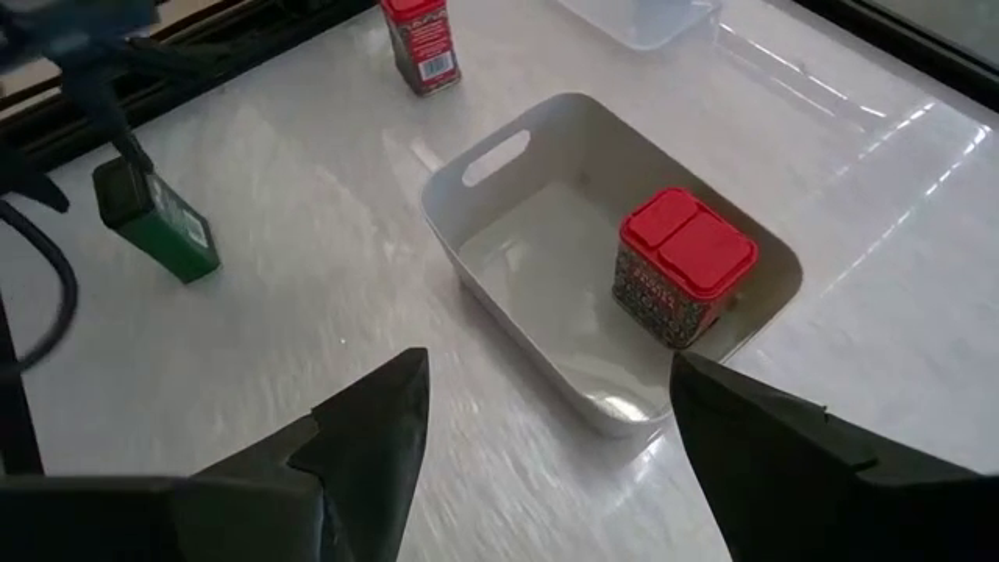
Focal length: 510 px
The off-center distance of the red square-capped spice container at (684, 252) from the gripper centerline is 8.4 cm to the right.
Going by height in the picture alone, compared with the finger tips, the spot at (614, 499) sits lower.
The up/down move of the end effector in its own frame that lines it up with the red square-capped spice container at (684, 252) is 2.3 cm down.
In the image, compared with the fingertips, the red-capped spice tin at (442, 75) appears higher.
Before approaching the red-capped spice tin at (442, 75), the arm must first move 6.9 cm to the left and 7.1 cm up.
